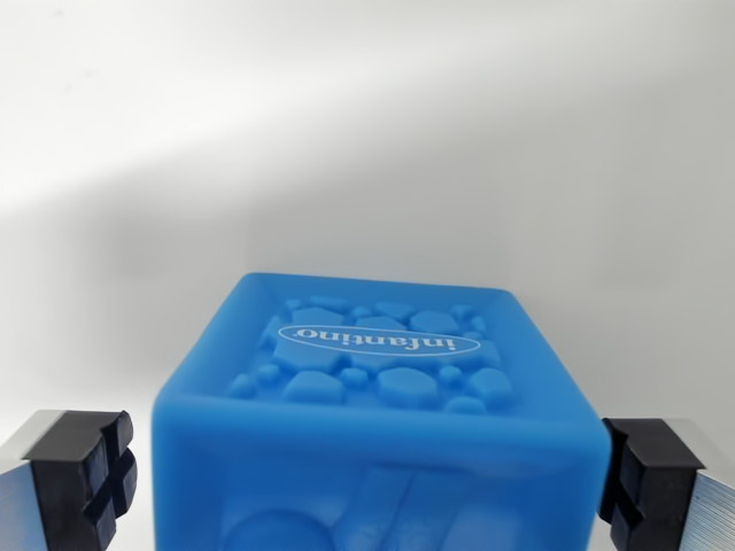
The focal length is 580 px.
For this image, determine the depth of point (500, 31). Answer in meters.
about 0.101 m
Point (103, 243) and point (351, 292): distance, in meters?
about 0.048 m
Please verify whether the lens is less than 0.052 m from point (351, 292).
no
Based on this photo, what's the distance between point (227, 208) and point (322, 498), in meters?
about 0.060 m
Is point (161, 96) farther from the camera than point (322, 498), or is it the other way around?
point (161, 96)
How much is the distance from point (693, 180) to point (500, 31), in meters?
about 0.045 m
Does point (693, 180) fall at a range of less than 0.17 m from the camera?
yes
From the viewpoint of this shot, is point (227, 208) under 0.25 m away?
yes
